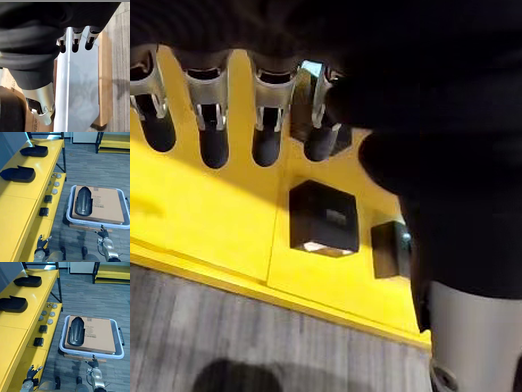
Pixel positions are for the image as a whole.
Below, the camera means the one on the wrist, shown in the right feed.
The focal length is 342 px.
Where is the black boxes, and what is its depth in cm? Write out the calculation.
Position in the image: (324, 218)
Endpoints: (324, 184), (324, 253)
Apparent size = 253 - 184 = 69 px
Physical size ≈ 12.7 cm
Depth = focal length × physical size / apparent size = 342 × 12.7 / 69 = 62.9 cm
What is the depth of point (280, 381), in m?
0.685
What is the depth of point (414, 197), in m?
0.069
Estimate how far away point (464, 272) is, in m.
0.077
